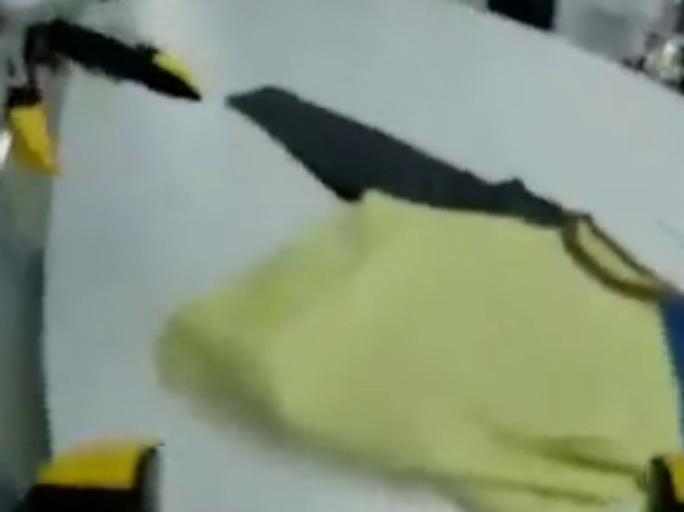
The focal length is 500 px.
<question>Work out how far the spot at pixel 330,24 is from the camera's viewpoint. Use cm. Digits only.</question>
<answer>103.7</answer>
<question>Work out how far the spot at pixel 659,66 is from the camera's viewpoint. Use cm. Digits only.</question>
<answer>282.7</answer>
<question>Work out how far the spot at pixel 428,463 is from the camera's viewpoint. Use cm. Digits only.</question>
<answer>23.4</answer>
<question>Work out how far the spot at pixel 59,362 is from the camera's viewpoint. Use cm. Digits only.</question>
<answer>28.4</answer>
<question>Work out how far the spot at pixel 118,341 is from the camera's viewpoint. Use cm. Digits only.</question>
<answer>30.5</answer>
